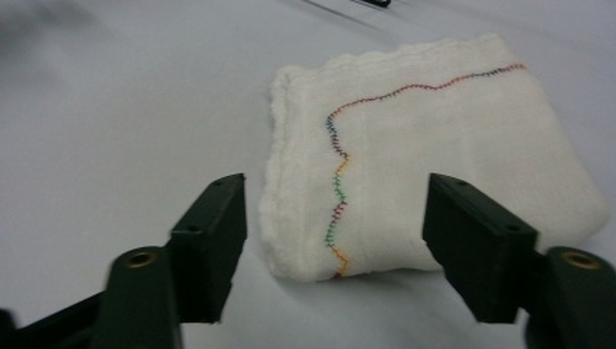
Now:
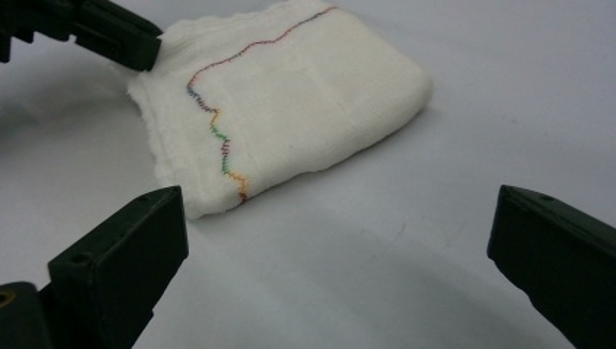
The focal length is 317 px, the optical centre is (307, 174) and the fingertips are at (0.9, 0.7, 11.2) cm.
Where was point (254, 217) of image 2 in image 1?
[339, 296]
